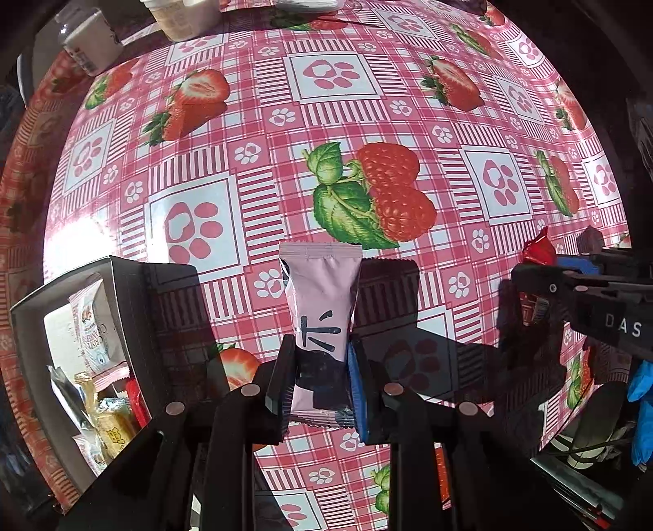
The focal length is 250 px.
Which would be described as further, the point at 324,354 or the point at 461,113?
the point at 461,113

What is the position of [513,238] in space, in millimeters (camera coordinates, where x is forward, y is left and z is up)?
(165, -164, 34)

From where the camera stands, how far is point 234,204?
0.503 ft

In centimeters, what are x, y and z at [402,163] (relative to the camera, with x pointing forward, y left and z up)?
(16.1, -5.9, 8.2)

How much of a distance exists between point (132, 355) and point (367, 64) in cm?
29.2

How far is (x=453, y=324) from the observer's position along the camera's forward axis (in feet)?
0.520

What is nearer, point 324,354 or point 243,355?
point 324,354

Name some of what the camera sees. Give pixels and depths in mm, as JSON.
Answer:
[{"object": "pale pink snack packet", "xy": [320, 302], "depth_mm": 110}, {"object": "counter", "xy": [261, 122], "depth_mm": 157}, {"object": "dark box", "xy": [130, 294], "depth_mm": 126}]

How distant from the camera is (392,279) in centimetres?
15.7

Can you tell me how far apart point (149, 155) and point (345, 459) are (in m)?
0.276

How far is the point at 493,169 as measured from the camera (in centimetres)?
16.7

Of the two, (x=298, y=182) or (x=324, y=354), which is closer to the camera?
(x=324, y=354)

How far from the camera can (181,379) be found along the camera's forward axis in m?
0.145

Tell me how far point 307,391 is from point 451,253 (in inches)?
5.16

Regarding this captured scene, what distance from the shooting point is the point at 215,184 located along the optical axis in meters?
0.153

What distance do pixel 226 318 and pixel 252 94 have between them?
17.3 centimetres

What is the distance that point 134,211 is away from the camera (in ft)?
0.481

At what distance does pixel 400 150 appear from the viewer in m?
0.162
